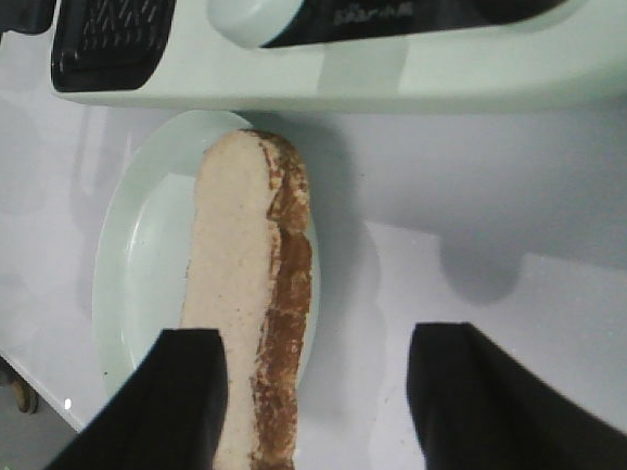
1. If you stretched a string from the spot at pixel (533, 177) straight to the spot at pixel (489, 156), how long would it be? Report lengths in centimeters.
Roughly 1.8 cm.
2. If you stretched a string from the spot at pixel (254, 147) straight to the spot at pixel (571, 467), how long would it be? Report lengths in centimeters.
Roughly 16.8 cm.
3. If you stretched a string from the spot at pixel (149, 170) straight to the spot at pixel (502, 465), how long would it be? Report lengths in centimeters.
Roughly 29.1 cm.
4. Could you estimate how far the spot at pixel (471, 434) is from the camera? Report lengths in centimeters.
Roughly 8.5 cm.
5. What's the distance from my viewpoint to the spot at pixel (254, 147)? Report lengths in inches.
Roughly 8.4 in.
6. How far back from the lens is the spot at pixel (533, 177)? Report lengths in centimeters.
Roughly 18.7 cm.
